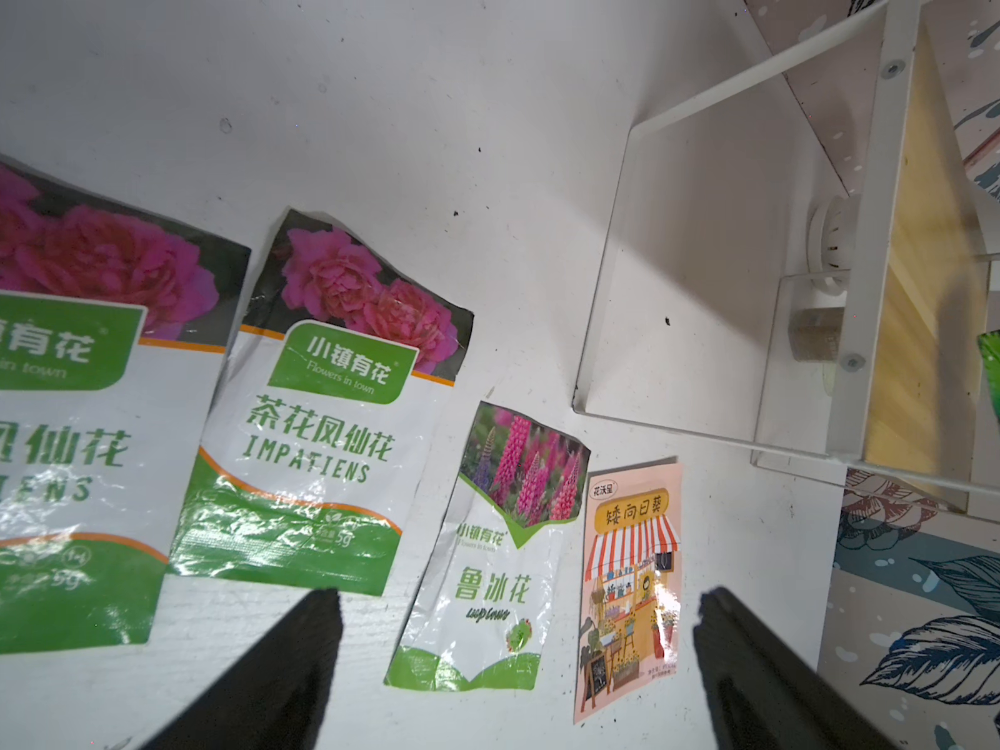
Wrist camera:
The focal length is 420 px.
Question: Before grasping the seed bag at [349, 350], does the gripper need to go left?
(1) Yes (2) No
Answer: 1

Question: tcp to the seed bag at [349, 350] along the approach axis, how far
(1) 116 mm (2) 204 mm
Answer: 1

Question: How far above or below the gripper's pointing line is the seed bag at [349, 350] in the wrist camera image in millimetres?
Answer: Up by 6 mm

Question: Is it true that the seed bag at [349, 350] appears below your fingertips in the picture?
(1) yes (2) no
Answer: 2

